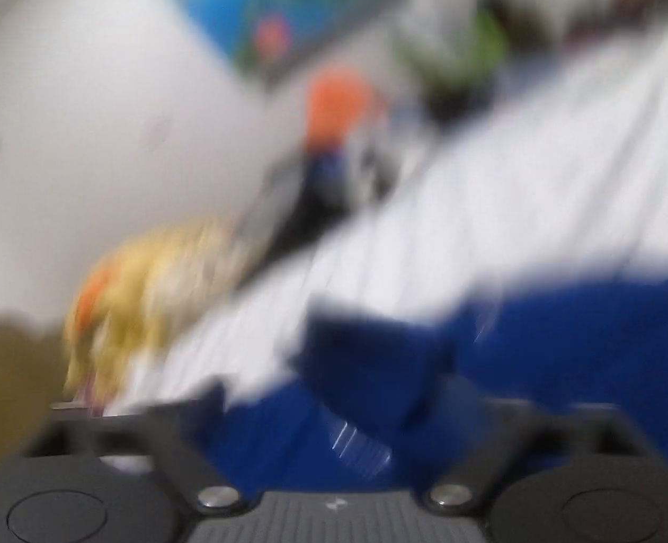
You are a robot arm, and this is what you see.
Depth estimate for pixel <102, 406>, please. Approximately 34.6 inches.
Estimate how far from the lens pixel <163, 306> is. I'd say 35.6 inches.
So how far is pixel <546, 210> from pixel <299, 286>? The distance is about 15.6 inches.
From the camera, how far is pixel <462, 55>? The camera is 78.2 inches from pixel <462, 55>.
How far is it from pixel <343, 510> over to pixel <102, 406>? ~42.5 inches
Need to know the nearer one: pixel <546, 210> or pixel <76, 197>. Pixel <546, 210> sits closer.
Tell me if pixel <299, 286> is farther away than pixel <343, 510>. yes
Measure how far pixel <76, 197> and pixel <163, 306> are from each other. About 65.0 inches, straight-line.
